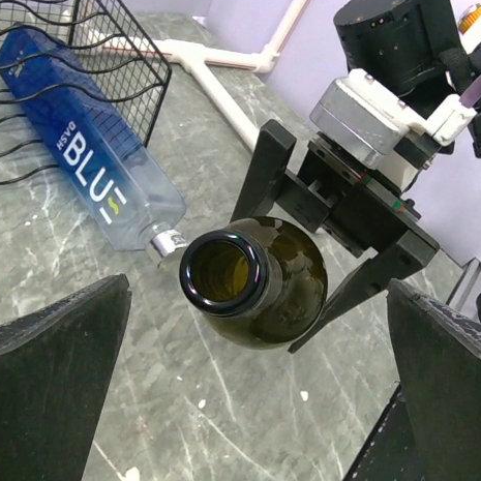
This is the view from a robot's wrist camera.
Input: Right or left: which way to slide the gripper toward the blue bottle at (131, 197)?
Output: Left
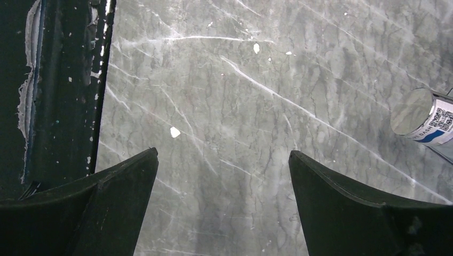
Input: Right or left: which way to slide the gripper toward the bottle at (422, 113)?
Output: Right
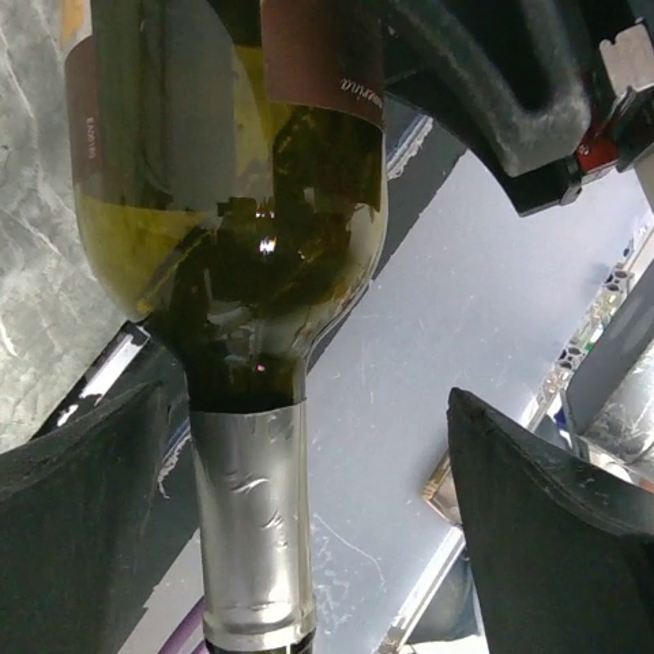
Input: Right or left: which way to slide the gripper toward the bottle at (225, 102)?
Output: Left
